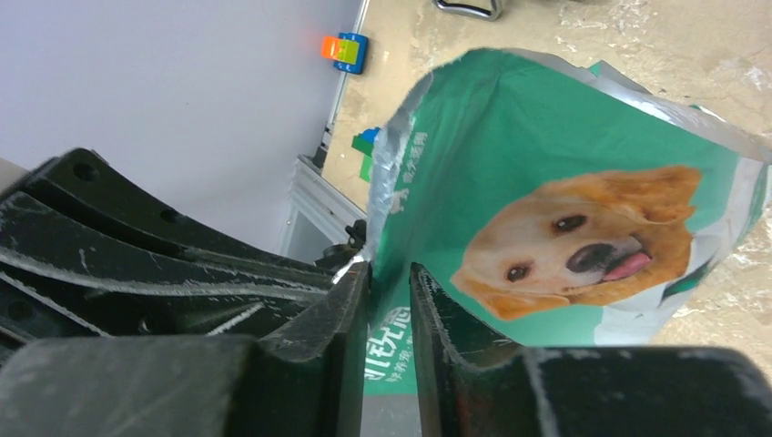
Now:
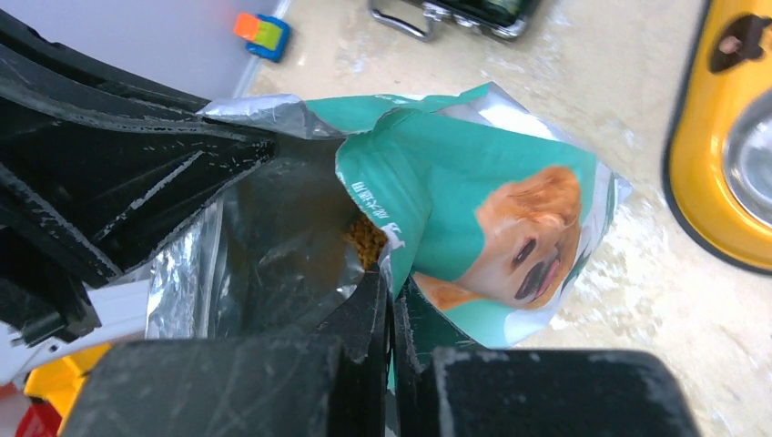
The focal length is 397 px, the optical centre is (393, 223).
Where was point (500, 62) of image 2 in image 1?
[575, 22]
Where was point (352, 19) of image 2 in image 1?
[420, 16]
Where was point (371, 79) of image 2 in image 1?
hidden
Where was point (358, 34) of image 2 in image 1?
[427, 29]
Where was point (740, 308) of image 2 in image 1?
out of view
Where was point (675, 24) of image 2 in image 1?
out of view
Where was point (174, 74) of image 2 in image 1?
[278, 103]
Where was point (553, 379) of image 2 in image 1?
on the gripper
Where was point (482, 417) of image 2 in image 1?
on the gripper
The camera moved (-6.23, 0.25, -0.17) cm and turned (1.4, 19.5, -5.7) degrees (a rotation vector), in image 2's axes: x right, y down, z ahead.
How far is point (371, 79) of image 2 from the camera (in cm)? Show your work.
Match in image 1: hidden, so can't triangulate
Depth by eye ≈ 52.7 cm
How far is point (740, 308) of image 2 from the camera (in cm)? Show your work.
Match in image 1: out of view, so can't triangulate
Depth by eye ≈ 37.7 cm
